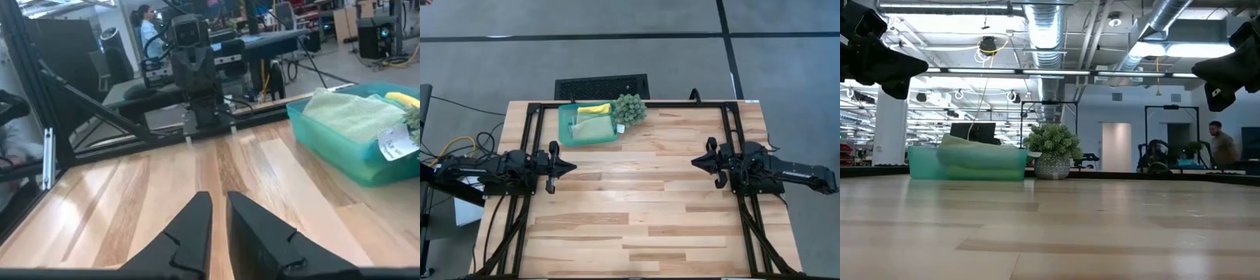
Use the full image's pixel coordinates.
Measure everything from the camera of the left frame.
The axial distance from the jaws to the pale green towel at (350, 114) is 37 centimetres.
To grasp the pale green towel at (350, 114), the jaws have to slide right.
